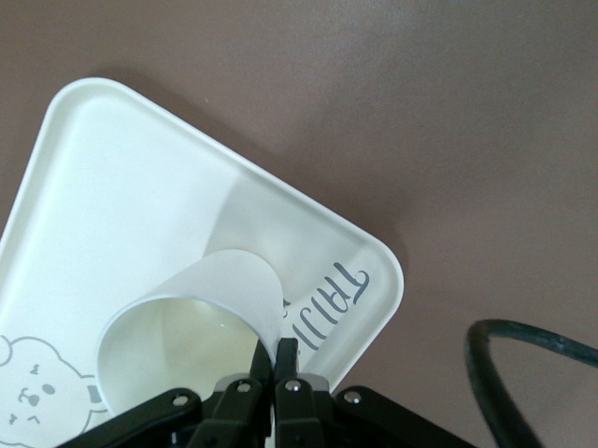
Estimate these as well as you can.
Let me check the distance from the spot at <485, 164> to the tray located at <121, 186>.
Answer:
205 mm
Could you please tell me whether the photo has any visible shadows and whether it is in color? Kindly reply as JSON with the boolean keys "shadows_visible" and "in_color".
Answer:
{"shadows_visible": true, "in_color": true}
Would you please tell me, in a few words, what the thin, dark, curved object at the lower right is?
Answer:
A black cable or cord
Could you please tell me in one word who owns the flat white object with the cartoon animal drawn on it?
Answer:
Unknown
